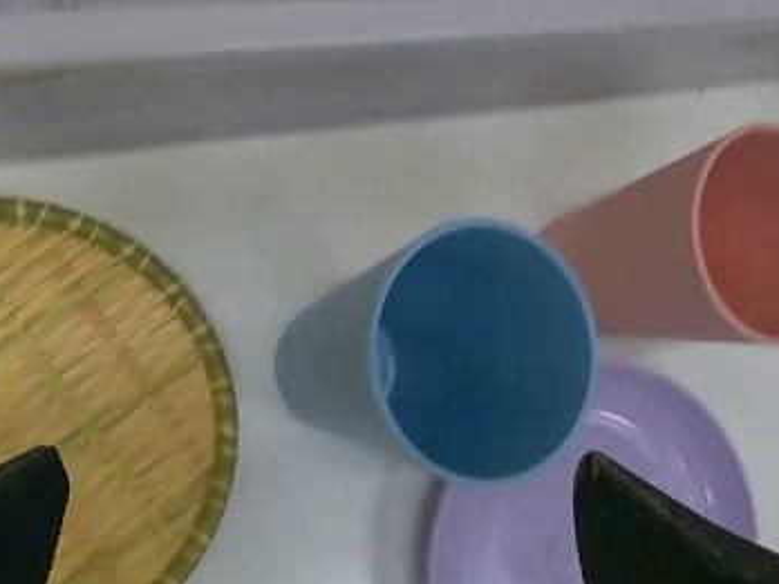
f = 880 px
If the gripper moves left in the camera's view, relative to the blue cup is it heading toward it or away from it?
Away from it.
Which edge of the image, left or right, is the blue cup closer to than the gripper is?
Right.
